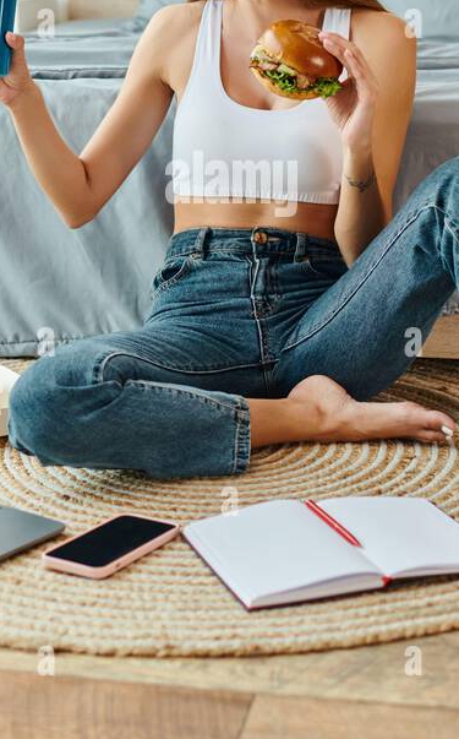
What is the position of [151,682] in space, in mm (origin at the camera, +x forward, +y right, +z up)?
(1590, -81, -320)

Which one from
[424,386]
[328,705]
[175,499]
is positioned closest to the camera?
[328,705]

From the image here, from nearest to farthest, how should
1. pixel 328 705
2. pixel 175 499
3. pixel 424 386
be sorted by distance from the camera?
pixel 328 705 < pixel 175 499 < pixel 424 386

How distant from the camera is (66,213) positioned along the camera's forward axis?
7.61 ft

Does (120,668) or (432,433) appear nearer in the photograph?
(120,668)

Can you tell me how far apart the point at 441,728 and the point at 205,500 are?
0.62 m

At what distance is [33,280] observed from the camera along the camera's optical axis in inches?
107

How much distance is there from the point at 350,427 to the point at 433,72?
1111mm

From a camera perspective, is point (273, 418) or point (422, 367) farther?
point (422, 367)

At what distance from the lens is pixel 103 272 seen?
2691 mm

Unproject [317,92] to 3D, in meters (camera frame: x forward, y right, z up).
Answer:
(2.03, 0.12, 0.37)

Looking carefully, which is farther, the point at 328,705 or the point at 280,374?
the point at 280,374

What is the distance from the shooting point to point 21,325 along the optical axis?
2.74m

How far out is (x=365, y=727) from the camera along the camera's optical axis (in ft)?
4.90

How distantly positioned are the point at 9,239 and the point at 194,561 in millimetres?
1031

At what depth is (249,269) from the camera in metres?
2.19

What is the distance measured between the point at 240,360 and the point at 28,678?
684 millimetres

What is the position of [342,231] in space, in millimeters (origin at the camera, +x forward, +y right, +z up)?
(2165, 162, 199)

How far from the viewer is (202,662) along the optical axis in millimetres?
1628

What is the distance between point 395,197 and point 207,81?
49cm

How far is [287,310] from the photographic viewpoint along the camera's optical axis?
7.20ft

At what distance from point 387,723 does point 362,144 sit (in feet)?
2.88

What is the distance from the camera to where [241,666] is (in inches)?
63.7
